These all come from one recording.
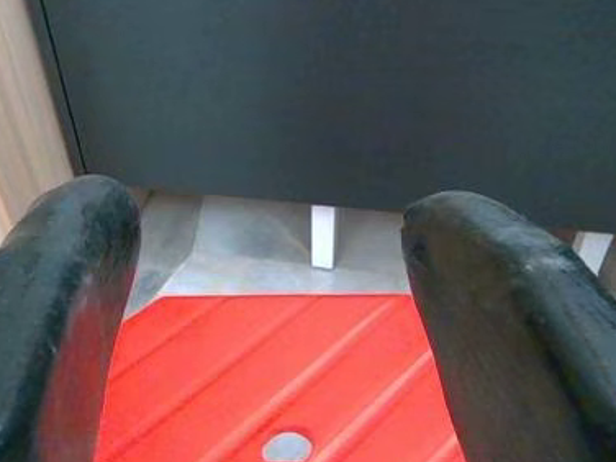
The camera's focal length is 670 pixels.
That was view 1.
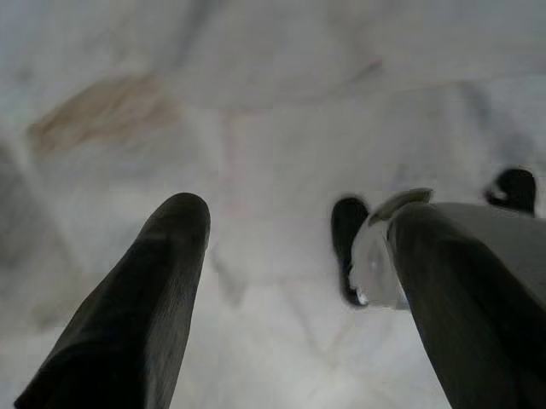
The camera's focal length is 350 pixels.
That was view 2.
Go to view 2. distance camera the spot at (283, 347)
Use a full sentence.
Relative to the camera, the spot at (283, 347) sits at a depth of 26.1 inches.
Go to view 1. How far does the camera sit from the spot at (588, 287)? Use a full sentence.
From the lens, the spot at (588, 287) is about 2.8 inches away.
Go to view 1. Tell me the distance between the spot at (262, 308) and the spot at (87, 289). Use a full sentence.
The spot at (262, 308) and the spot at (87, 289) are 17.3 inches apart.
